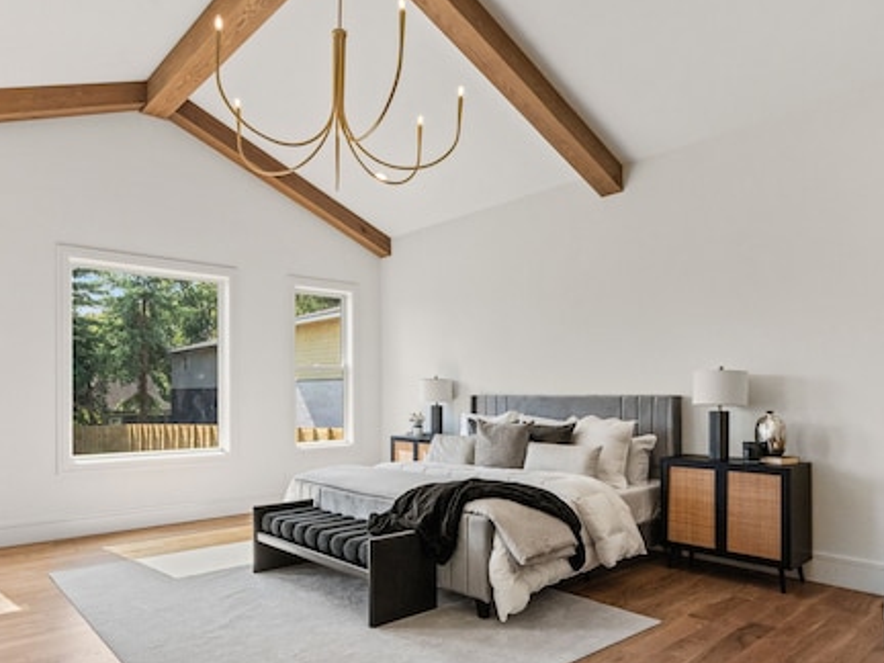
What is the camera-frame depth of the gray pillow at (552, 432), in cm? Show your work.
Opposite edges: (529, 432), (574, 433)
True span parallel to the image plane ~ 34.5 cm
Span in pixels = sqrt((574 - 529)**2 + (433 - 432)**2) = 45 px
Focal length ~ 670 px
Depth = focal length * true span / span in pixels = 670 * 34.5 / 45 = 513.7 cm
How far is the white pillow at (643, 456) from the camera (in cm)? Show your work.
Opposite edges: (645, 434), (634, 485)
True span parallel to the image plane ~ 38.9 cm
Span in pixels = sqrt((645 - 634)**2 + (485 - 434)**2) = 52 px
Depth = focal length * true span / span in pixels = 670 * 38.9 / 52 = 501.2 cm
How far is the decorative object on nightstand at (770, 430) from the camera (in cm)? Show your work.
Opposite edges: (770, 410), (770, 455)
True span parallel to the image plane ~ 29.4 cm
Span in pixels = 455 - 410 = 45 px
Depth = focal length * true span / span in pixels = 670 * 29.4 / 45 = 437.7 cm
